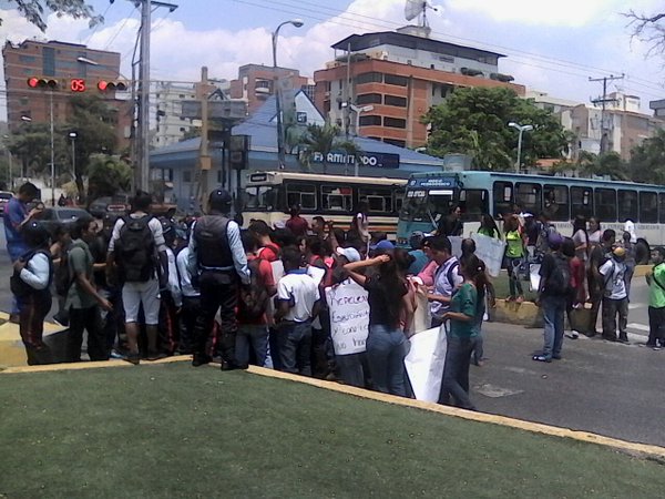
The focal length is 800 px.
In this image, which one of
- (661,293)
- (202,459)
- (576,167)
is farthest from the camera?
(576,167)

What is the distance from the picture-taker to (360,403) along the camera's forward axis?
264 inches

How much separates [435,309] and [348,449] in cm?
346

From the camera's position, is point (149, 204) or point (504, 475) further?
point (149, 204)

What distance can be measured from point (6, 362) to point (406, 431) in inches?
176

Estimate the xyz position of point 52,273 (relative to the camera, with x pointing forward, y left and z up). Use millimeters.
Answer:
(7543, 2623, -223)

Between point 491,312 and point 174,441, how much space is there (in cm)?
1004

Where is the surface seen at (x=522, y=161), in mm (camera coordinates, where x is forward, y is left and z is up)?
(58188, -13742, 6370)

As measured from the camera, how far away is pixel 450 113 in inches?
2242

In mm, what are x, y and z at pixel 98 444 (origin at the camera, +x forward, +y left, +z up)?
(5129, 1494, -1239)

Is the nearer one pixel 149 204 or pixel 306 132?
pixel 149 204

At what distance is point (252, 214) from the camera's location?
2833 centimetres

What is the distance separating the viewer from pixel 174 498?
14.2 ft

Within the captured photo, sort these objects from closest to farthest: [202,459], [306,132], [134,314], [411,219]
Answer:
[202,459], [134,314], [411,219], [306,132]

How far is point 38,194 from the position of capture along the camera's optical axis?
10.1 m

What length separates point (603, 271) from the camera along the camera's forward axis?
1261cm

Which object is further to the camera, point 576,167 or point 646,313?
point 576,167

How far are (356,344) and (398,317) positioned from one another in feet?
1.99

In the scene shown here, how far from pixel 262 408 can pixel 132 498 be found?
1.94 meters

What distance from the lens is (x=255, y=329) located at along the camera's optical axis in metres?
7.60

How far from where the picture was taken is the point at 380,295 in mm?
7000

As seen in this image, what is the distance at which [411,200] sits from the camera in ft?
81.5

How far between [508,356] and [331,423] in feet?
19.0
